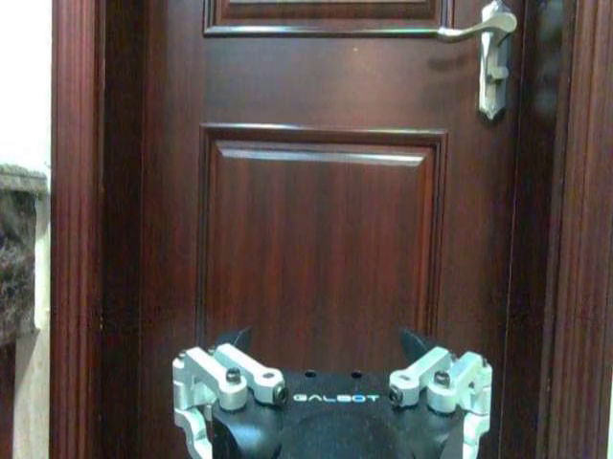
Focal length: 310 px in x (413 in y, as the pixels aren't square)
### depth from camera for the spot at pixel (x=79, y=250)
Estimated at 48.2 cm.

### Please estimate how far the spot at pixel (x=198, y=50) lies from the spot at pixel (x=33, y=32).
It's about 25.1 cm.

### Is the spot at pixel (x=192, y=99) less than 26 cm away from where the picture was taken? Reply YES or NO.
NO

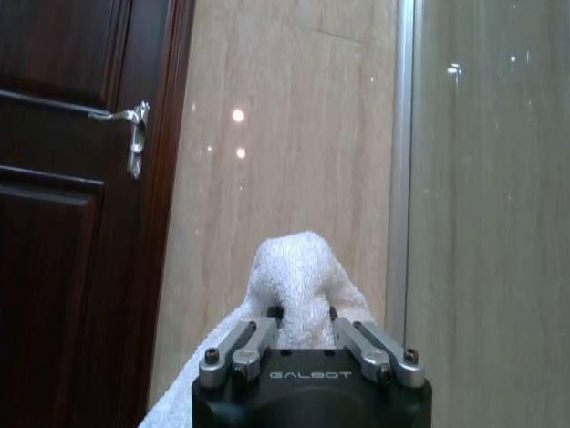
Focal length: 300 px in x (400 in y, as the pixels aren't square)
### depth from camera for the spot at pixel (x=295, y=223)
Estimated at 68.3 cm.

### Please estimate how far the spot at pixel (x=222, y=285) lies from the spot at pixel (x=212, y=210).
It's about 12.6 cm.

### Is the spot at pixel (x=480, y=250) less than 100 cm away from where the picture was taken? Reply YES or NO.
YES

